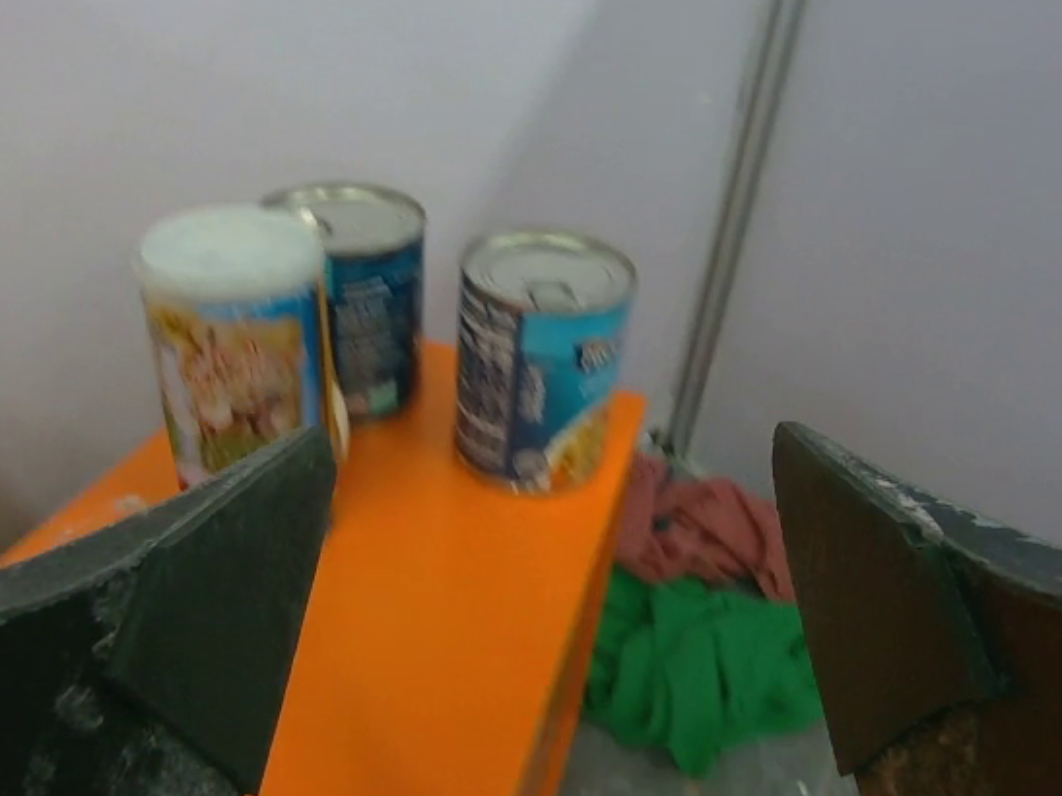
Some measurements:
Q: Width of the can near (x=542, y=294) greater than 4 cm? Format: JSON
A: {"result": true}
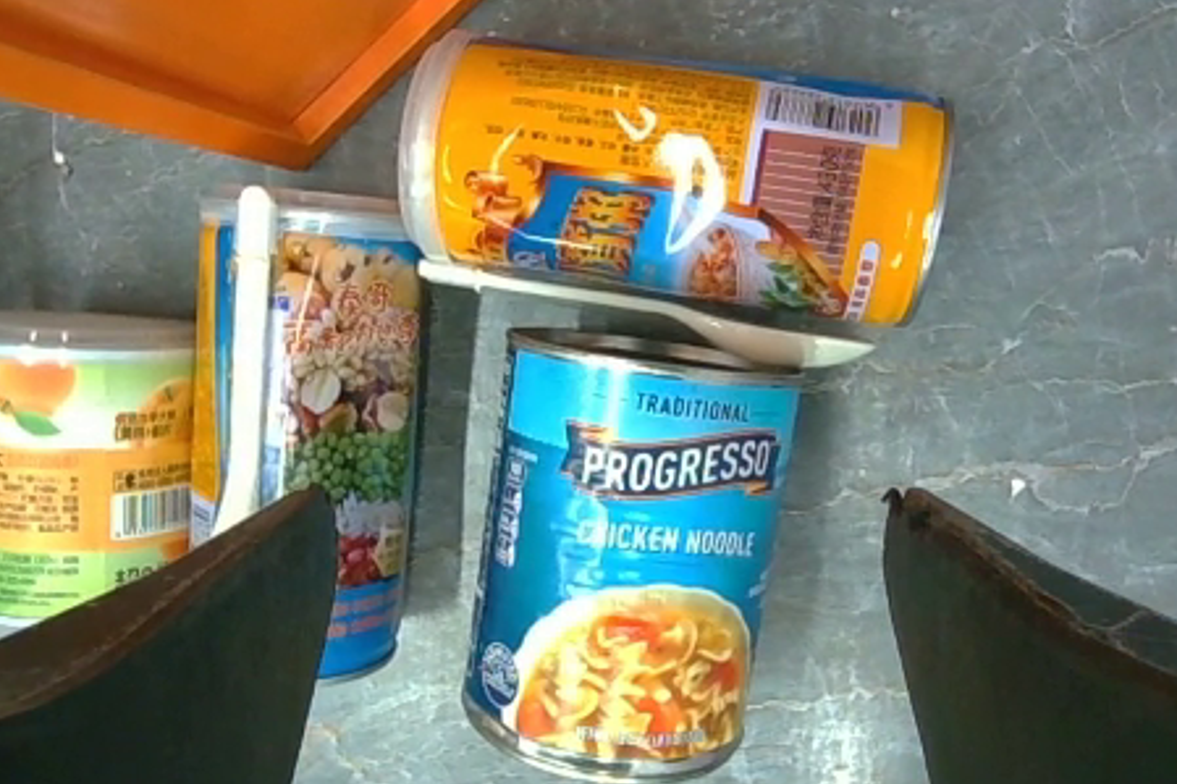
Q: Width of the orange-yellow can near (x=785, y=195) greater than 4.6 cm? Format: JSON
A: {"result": true}
